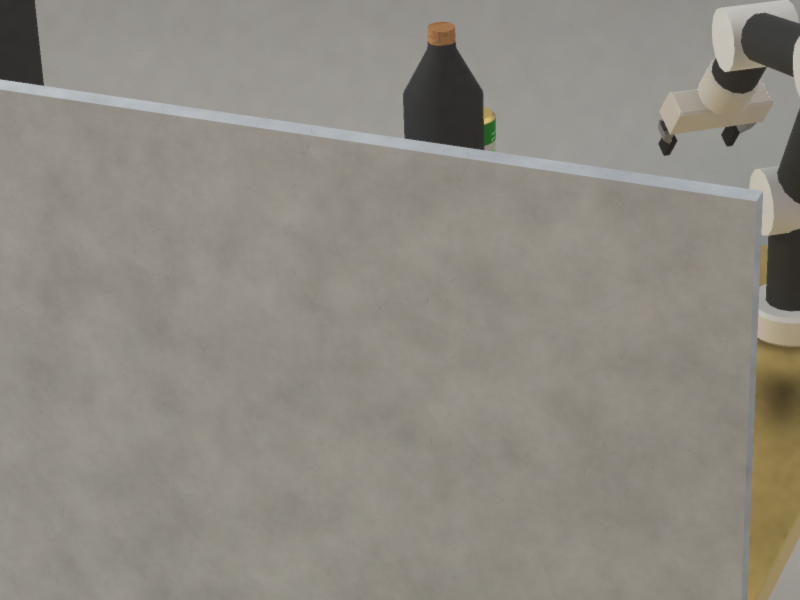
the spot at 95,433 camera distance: 2.38 m
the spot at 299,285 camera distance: 2.20 m
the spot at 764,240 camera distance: 4.59 m
